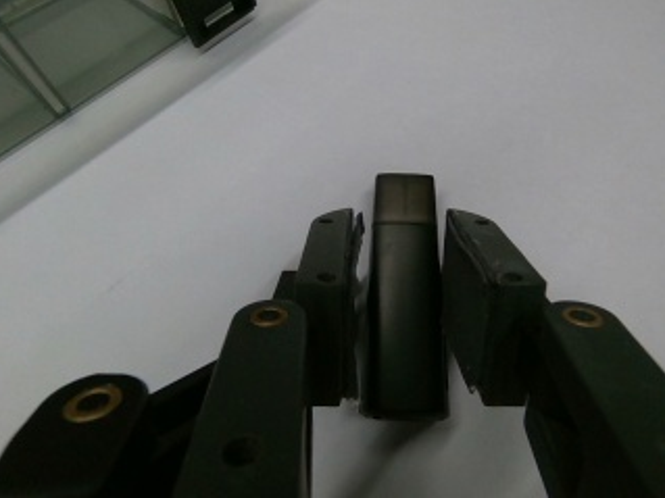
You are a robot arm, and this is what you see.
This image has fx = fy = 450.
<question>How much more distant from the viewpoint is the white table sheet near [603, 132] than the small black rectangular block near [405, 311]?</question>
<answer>1.5 inches</answer>
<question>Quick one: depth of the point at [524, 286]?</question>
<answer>2.7 inches</answer>
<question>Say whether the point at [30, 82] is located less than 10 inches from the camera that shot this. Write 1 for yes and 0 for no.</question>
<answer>1</answer>
